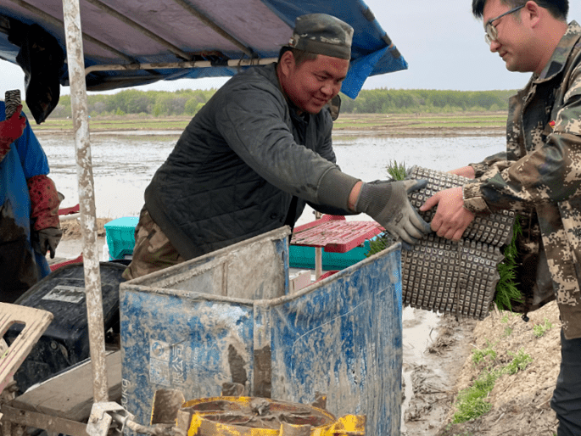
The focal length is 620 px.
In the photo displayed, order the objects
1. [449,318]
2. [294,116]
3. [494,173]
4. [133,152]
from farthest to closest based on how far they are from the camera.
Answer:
[133,152]
[449,318]
[294,116]
[494,173]

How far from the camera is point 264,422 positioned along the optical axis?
57.7 inches

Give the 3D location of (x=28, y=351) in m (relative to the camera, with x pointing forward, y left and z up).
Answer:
(2.10, 0.85, -0.44)

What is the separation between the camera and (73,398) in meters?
2.29

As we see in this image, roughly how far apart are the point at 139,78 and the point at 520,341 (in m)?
3.89

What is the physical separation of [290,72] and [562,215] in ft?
4.72

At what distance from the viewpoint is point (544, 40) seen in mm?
2207

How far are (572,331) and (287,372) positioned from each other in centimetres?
114

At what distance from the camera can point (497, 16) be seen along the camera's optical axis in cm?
223

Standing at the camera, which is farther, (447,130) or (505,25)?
(447,130)

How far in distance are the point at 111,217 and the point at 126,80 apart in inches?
270

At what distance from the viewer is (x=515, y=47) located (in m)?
2.24

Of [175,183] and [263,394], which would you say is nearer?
[263,394]

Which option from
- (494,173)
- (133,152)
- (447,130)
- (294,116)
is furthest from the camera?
(447,130)

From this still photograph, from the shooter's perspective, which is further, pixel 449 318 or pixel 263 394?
pixel 449 318

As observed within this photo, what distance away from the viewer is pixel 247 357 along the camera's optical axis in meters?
1.63

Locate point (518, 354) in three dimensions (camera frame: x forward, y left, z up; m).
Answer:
(4.79, -1.81, -1.09)

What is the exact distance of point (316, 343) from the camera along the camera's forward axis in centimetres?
177

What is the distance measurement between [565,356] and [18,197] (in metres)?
3.03

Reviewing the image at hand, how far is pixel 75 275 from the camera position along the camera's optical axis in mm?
3234

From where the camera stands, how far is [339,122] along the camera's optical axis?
150ft

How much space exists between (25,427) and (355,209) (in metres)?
1.42

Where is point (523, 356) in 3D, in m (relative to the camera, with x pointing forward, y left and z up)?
(4.70, -1.81, -1.08)
